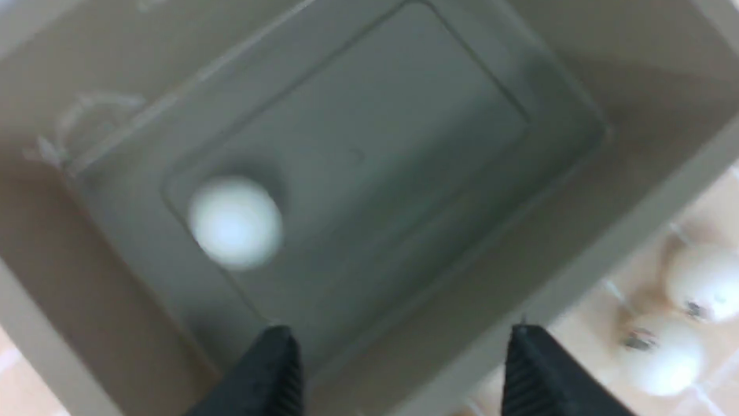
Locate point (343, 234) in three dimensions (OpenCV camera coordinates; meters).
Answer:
(-0.013, 0.013, 0.355)

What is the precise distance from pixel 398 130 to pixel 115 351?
17.3 cm

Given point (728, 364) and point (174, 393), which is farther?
point (728, 364)

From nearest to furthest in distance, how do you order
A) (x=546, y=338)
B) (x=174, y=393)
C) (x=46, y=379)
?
(x=546, y=338)
(x=46, y=379)
(x=174, y=393)

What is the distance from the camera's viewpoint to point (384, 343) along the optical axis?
34.1 cm

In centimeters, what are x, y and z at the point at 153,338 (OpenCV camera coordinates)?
(-9.2, 5.6, 30.8)

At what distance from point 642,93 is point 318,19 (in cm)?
17.1

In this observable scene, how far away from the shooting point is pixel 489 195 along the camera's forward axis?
14.39 inches

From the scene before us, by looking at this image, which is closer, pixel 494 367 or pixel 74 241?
pixel 494 367

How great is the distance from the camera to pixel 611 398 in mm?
90

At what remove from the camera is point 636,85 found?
356 millimetres

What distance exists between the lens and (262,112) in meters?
0.361

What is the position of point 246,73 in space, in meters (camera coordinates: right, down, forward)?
(-0.063, -0.069, 0.364)

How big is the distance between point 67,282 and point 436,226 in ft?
0.565

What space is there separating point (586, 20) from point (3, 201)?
0.278 m

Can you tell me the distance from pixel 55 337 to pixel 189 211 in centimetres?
11.4

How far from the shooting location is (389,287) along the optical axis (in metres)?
0.353

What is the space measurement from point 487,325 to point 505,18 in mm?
186

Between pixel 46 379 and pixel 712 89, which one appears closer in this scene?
pixel 46 379

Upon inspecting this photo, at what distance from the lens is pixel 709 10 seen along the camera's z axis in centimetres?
30.3

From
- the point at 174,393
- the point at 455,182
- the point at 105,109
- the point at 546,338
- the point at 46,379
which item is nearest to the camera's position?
the point at 546,338

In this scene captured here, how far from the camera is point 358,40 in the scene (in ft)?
1.222

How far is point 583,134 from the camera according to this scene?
376mm
